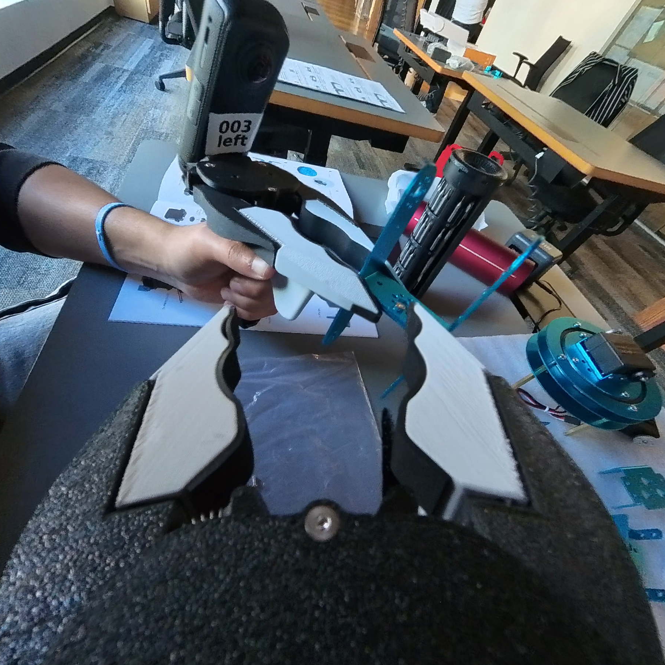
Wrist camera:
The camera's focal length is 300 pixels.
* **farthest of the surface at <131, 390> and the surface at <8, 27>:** The surface at <8, 27>
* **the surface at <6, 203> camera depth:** 11 inches
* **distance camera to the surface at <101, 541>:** 2 inches
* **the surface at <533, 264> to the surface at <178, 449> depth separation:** 15 inches
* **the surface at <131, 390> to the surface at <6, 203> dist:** 9 inches
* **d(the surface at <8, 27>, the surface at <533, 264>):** 127 inches
